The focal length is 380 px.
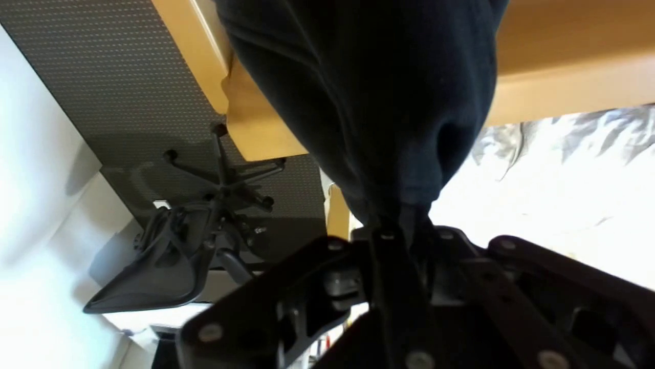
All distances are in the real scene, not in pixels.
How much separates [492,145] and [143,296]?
134.0cm

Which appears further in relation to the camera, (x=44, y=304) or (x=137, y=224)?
(x=137, y=224)

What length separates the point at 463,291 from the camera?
10.2 centimetres

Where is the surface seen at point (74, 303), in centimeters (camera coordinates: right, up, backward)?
(-136.6, -63.1, -201.6)

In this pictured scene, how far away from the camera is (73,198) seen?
203.1cm

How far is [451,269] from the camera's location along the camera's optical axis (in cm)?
11.2

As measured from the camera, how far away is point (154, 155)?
2.152 m

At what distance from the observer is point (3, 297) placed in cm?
163.3

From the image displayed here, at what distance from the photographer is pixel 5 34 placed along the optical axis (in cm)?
166.7

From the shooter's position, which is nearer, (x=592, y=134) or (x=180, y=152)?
(x=592, y=134)

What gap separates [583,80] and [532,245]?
82.8 centimetres

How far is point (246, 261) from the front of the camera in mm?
1677

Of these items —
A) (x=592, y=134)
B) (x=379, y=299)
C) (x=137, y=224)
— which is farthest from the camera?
(x=137, y=224)

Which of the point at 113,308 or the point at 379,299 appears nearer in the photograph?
the point at 379,299

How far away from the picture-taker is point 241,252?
1.651 m

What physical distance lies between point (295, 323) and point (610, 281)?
8.7cm

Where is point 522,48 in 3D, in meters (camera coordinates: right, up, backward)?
(0.402, 0.285, -0.784)

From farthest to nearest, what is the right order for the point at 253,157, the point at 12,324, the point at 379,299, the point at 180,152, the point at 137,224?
the point at 137,224 > the point at 180,152 > the point at 12,324 > the point at 253,157 > the point at 379,299

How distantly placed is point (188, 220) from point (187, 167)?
581 mm

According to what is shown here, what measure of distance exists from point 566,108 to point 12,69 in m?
2.178

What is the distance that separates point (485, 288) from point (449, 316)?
0.038ft

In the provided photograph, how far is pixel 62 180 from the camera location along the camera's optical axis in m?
1.958

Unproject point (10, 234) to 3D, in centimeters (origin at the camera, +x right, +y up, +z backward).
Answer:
(-142.0, -22.0, -167.3)
